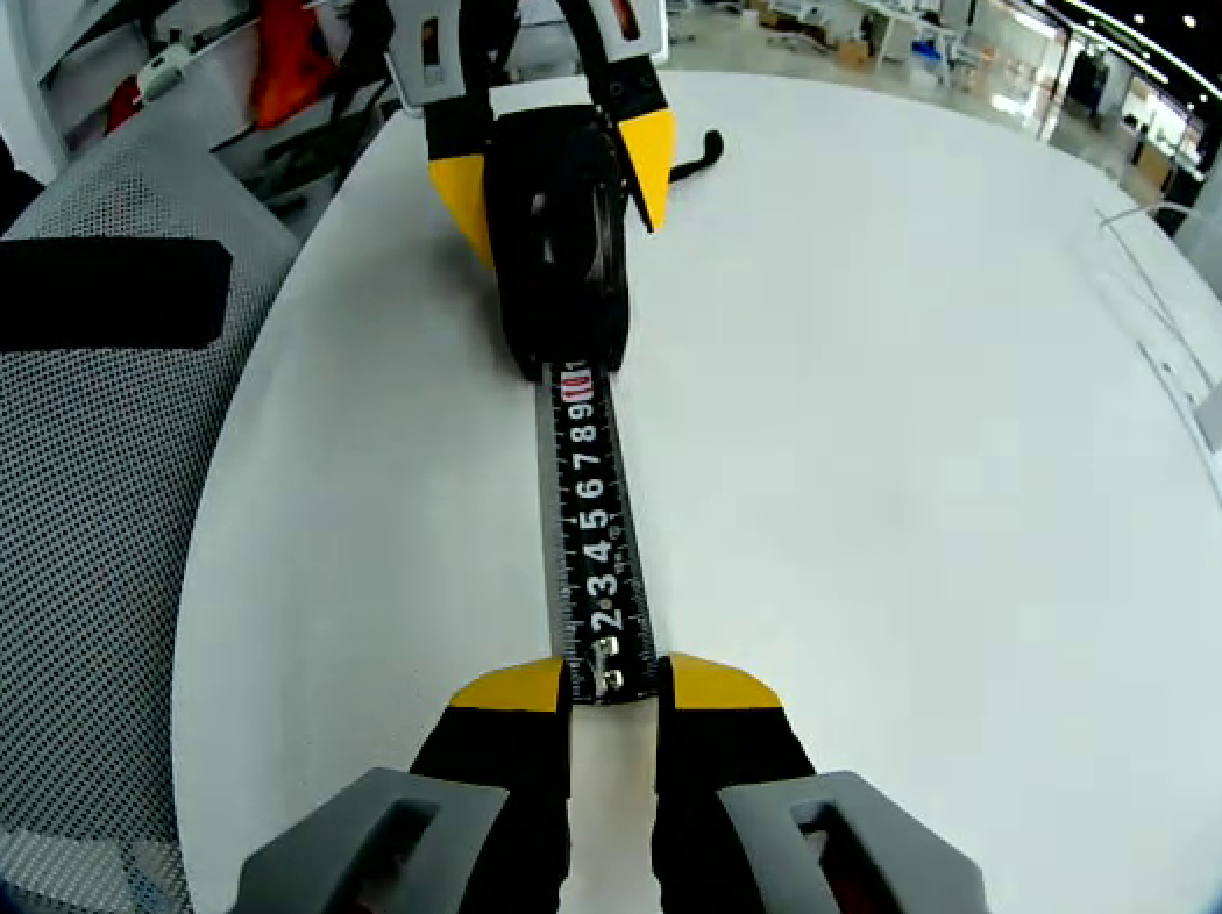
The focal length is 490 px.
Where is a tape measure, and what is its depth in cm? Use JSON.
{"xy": [606, 643], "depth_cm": 11.8}
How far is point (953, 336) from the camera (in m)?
0.195
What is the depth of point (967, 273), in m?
0.224
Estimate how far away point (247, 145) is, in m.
0.830
